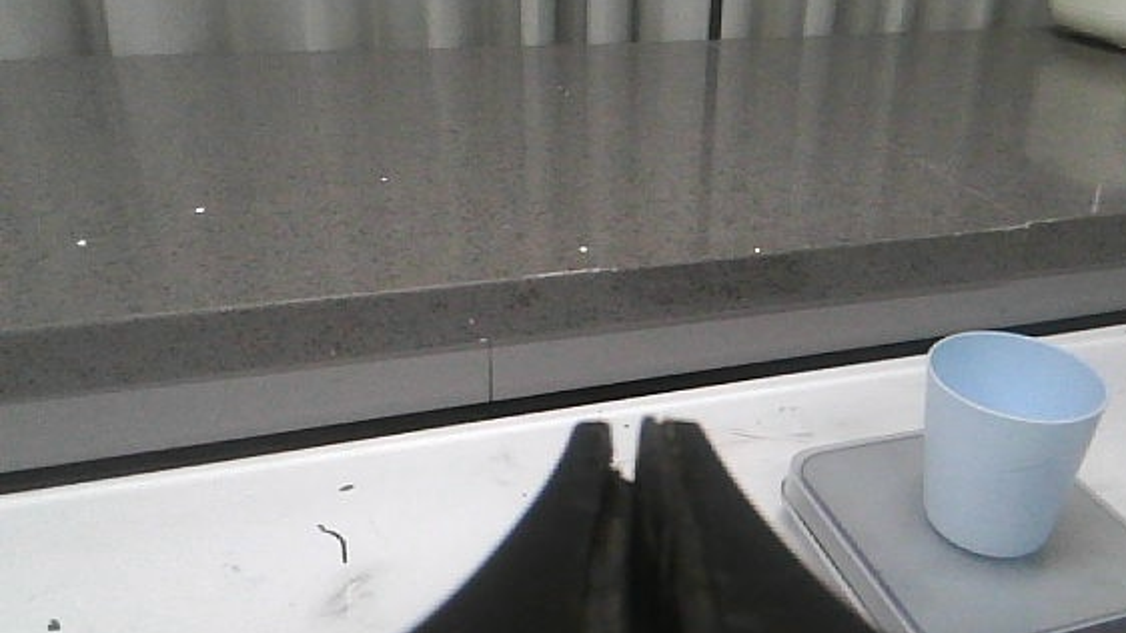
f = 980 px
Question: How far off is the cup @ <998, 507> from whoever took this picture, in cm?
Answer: The depth is 43.4cm.

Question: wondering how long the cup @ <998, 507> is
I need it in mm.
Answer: Somewhere around 101mm.

